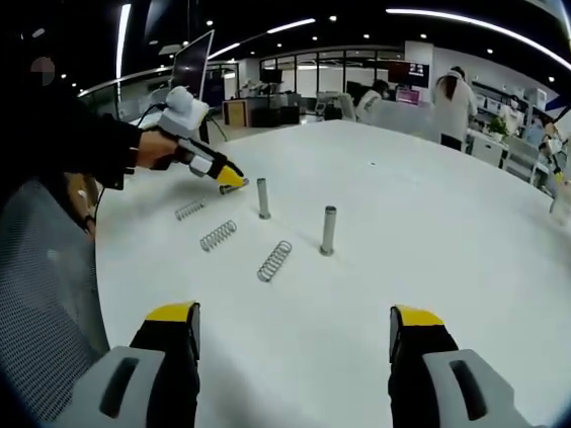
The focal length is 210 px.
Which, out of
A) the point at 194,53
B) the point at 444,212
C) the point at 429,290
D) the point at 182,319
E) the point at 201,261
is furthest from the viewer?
the point at 194,53

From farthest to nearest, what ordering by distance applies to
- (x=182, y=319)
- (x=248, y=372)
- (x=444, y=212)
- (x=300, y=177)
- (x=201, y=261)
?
(x=300, y=177)
(x=444, y=212)
(x=201, y=261)
(x=248, y=372)
(x=182, y=319)

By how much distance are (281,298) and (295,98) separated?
587.2 centimetres

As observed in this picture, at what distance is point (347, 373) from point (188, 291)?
167 mm

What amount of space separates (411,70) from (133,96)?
6.340 metres

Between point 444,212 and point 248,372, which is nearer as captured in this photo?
point 248,372

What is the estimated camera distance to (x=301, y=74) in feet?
17.908

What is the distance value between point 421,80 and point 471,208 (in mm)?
2863

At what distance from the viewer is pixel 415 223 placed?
0.282 metres

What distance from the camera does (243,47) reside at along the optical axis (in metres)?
4.784

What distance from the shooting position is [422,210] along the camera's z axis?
12.17 inches

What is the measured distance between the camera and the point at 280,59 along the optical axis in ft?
17.354

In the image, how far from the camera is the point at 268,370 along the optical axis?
5.12 inches

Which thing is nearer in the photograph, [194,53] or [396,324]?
[396,324]

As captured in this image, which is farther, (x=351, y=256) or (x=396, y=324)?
(x=351, y=256)

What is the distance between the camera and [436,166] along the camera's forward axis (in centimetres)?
50.5

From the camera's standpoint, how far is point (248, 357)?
139 millimetres

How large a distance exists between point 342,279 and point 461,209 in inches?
11.94

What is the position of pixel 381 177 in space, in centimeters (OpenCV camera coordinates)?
(20.5, -7.9, 42.3)

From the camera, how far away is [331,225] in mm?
218

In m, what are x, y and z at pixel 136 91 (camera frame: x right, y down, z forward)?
(-4.116, -3.351, 4.081)

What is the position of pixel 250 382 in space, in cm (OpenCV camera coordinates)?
(-2.7, 12.5, 12.1)

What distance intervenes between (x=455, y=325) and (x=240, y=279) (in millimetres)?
226
